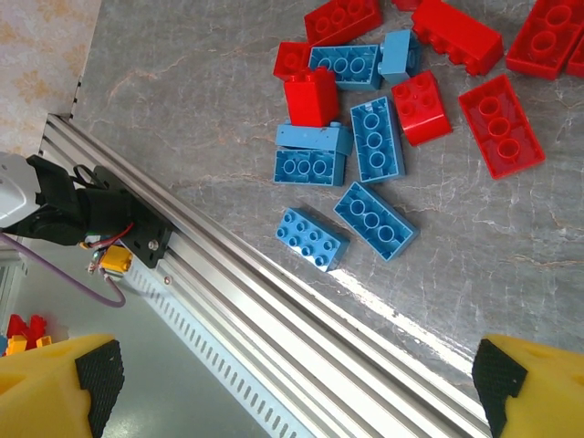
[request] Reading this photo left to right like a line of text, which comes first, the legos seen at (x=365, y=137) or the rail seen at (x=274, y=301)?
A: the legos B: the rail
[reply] B
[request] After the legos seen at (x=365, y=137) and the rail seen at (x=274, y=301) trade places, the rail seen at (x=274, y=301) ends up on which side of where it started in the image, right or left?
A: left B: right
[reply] B
